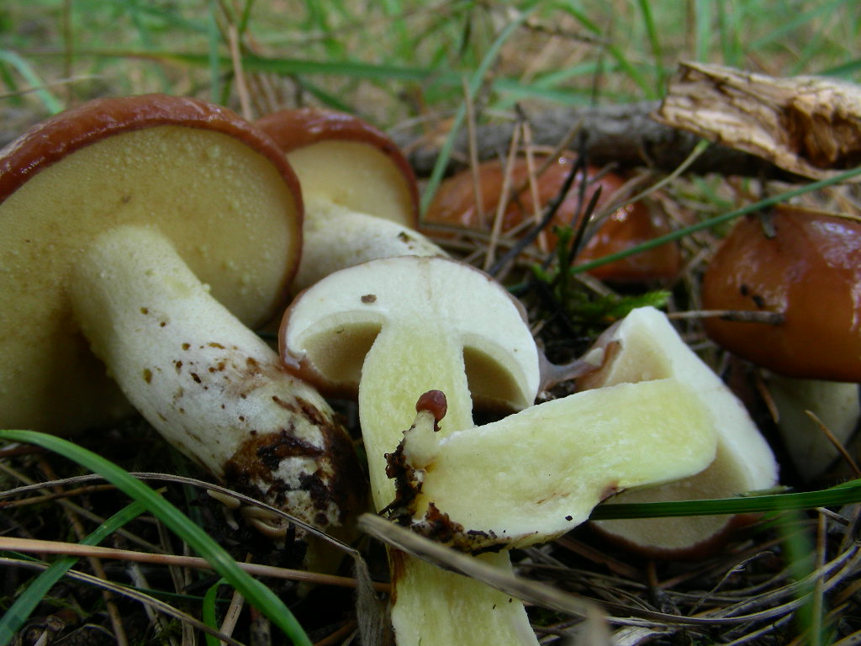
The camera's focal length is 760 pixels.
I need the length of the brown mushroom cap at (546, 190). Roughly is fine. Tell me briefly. I'd guess 7 centimeters.
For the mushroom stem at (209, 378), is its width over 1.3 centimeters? yes
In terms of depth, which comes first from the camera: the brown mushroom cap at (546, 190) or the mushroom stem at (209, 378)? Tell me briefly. That would be the mushroom stem.
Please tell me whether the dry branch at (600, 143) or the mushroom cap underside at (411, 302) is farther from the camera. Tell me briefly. It's the dry branch.
